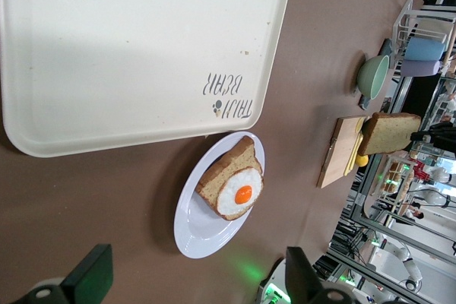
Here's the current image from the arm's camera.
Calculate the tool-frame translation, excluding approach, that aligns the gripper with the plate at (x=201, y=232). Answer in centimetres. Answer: 1.7 cm to the left, 9.6 cm down
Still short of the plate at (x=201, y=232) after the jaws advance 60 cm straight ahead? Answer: No
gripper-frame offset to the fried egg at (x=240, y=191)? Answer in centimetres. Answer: 4.6 cm to the right, 3.0 cm down, 31.1 cm forward
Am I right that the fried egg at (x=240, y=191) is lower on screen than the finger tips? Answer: No
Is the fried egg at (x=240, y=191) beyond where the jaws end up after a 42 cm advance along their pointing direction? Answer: No
